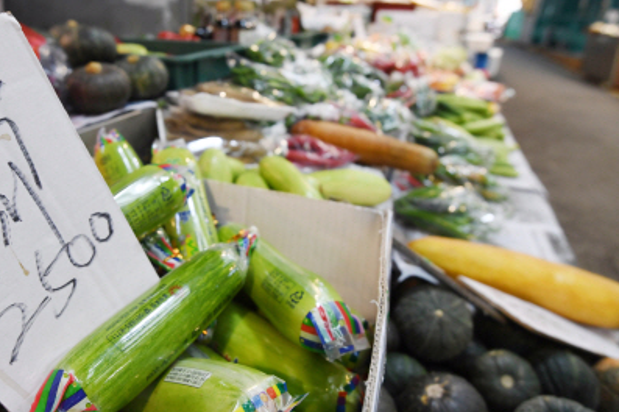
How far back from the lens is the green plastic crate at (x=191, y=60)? ~50.5 in
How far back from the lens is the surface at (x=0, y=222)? ~17.1 in
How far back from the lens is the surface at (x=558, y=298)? ~35.6 in
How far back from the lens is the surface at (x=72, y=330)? ~18.9 in
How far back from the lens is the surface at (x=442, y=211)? ~43.4 in
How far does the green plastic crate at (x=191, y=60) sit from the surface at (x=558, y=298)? ~37.8 in
